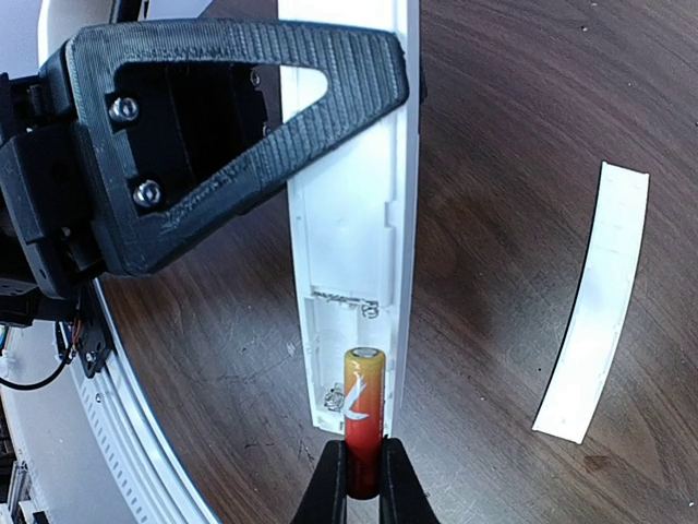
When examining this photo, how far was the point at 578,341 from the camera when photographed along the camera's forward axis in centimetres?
16.4

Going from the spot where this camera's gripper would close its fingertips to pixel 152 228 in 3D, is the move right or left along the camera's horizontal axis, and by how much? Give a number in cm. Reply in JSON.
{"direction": "left", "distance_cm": 5.0}

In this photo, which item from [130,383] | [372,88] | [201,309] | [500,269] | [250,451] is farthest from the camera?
[130,383]

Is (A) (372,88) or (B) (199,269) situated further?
(B) (199,269)

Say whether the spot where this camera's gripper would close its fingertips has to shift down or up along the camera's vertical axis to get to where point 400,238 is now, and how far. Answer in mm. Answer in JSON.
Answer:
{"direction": "up", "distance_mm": 59}

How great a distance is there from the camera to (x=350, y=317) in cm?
10.1

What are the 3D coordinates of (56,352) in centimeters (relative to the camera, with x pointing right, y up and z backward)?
(-41.2, -12.7, -38.4)

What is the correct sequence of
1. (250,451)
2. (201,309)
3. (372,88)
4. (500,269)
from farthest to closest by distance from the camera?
1. (201,309)
2. (250,451)
3. (500,269)
4. (372,88)

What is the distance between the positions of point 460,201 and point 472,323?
6.9 cm

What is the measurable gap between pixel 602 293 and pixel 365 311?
0.465 feet

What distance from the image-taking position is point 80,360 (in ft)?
1.156

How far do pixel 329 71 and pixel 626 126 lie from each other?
0.199 metres

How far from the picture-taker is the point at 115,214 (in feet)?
0.251

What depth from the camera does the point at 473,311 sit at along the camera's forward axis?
192mm

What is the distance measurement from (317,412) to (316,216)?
7.1 centimetres

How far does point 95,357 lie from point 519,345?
1.303 ft

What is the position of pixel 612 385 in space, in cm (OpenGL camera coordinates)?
(13.5, -6.6, -15.3)

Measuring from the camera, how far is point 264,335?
24.5 centimetres

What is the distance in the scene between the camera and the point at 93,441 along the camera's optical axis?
323 millimetres

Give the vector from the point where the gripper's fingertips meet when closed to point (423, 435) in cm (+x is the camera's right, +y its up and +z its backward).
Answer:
(3.7, -4.4, -9.8)

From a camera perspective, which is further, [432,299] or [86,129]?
[432,299]

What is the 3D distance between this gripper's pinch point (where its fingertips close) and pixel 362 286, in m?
0.048

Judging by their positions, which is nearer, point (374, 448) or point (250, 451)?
point (374, 448)

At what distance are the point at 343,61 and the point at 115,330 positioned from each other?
0.378 meters

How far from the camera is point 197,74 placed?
0.338 ft

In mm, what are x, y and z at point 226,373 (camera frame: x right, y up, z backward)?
(-95, -84, -254)

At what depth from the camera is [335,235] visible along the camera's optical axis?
0.292ft
